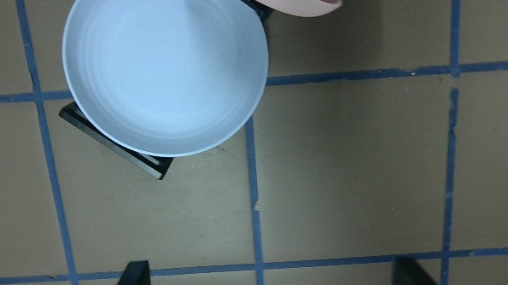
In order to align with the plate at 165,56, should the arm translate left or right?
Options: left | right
left
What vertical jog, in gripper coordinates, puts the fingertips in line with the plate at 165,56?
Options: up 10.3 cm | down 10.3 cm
up 10.3 cm
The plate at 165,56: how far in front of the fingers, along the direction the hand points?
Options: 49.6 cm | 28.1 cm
28.1 cm
